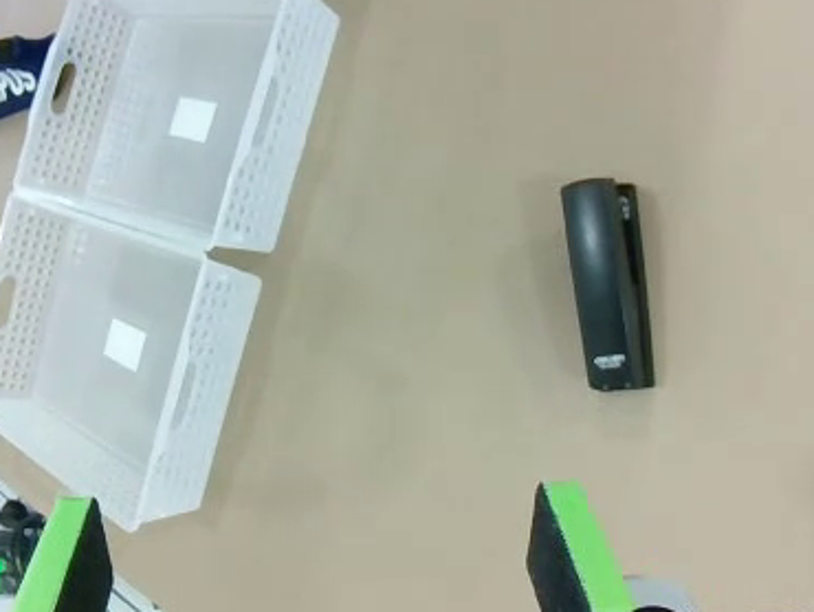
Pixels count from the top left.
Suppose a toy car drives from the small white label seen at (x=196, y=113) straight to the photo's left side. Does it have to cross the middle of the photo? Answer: No
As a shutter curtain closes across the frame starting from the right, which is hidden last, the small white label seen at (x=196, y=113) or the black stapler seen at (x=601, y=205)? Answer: The small white label
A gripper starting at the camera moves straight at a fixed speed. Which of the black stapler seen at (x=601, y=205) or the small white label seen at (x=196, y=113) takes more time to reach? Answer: The small white label
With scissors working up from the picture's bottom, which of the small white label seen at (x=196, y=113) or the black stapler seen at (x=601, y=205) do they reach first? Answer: The black stapler
